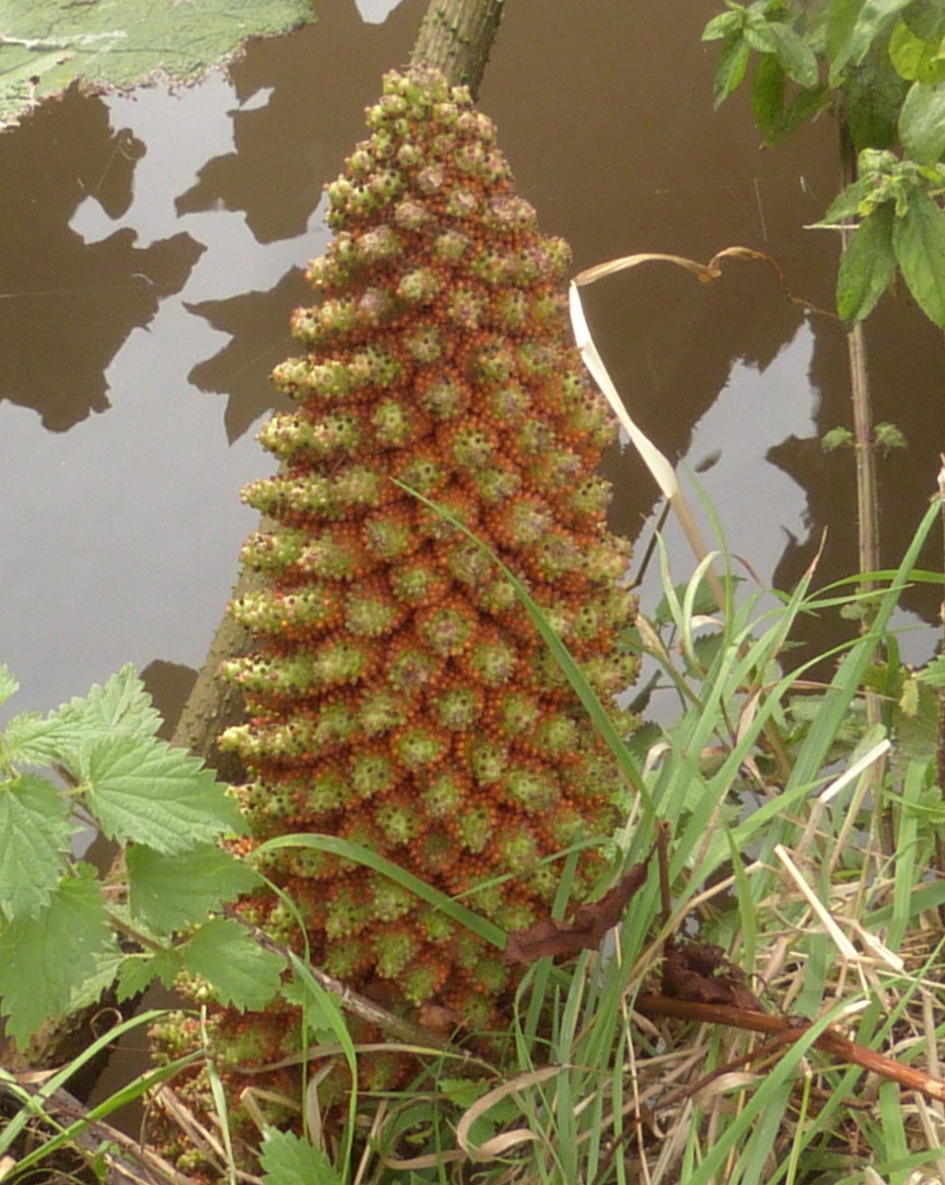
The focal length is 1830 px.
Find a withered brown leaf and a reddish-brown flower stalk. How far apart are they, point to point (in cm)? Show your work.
Withered brown leaf: pixel (579, 925), depth ≈ 88.2 cm
Reddish-brown flower stalk: pixel (406, 589), depth ≈ 88.6 cm
Difference across the image ≈ 18.2 cm
Depth difference = 88.6 - 88.2 = 0.4 cm
Straight-line distance = √(difference across the image² + depth difference²) = √(18.2² + 0.4²) = 18.2 cm
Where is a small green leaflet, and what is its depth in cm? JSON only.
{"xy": [158, 795], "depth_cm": 83.8}
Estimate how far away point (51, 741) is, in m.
0.845
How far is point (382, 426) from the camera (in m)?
0.874
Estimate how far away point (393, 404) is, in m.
0.875
